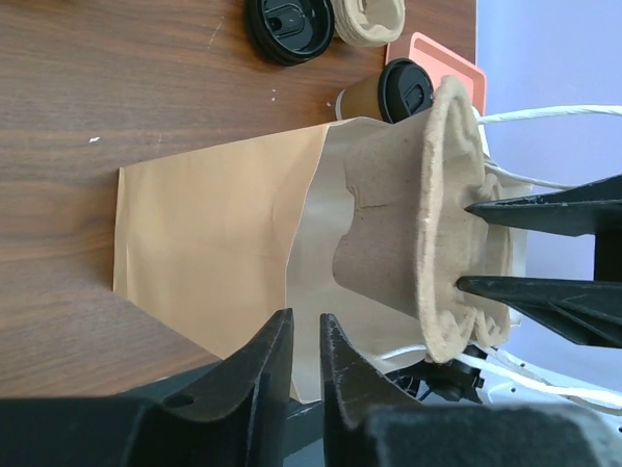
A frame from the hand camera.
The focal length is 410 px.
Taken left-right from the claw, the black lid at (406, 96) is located 9.7 centimetres right.
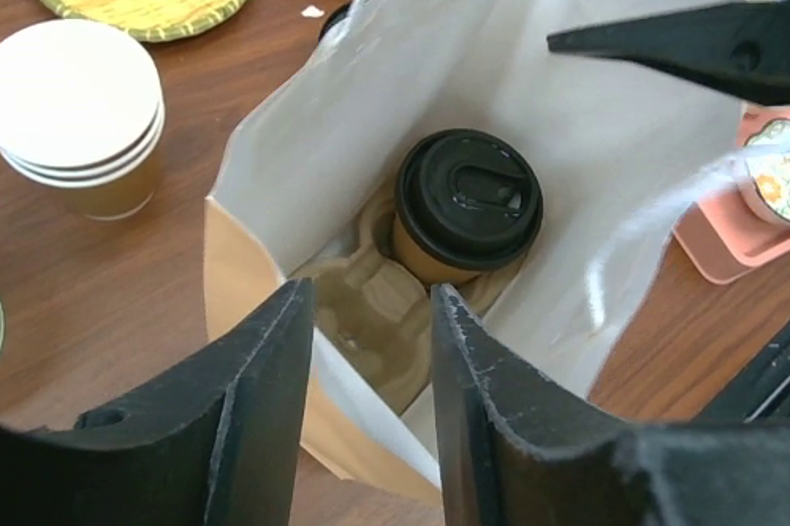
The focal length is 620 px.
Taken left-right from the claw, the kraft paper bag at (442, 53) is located 2.9 centimetres right.
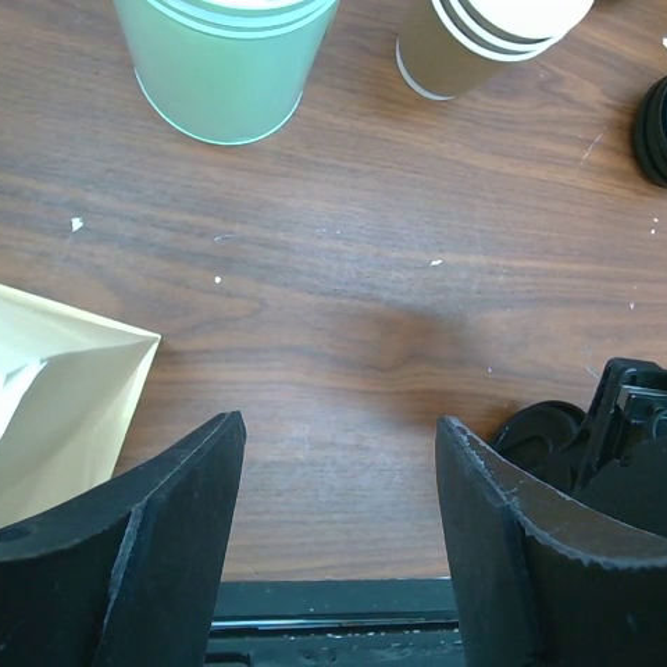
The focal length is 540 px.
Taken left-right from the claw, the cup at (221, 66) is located 5.6 centimetres left.
